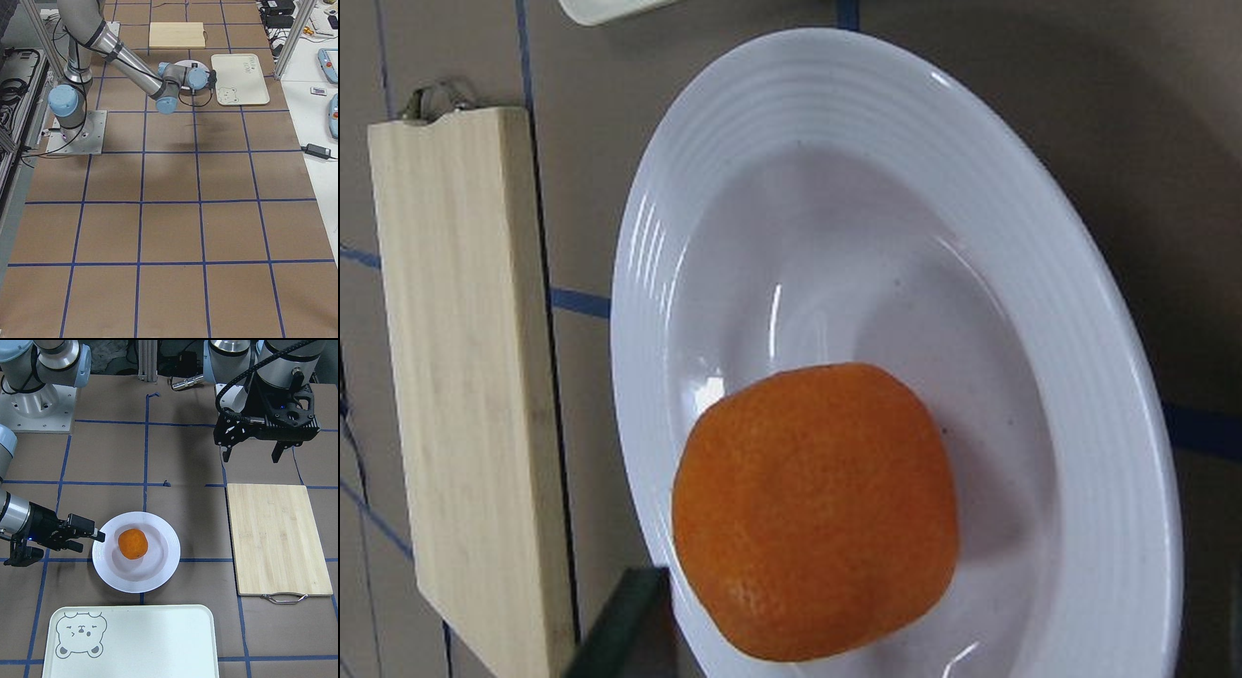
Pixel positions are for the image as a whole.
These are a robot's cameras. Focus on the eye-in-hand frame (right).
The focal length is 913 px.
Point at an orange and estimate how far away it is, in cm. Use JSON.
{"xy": [820, 509], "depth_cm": 20.5}
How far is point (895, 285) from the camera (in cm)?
25.2
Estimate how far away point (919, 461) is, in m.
0.221
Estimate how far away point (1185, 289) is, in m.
0.194
